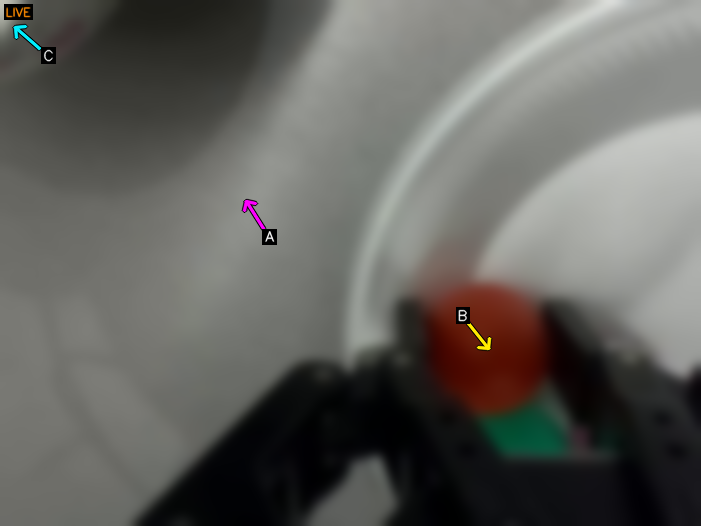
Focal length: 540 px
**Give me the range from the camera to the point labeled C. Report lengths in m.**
~0.129 meters

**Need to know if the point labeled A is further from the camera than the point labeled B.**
Yes

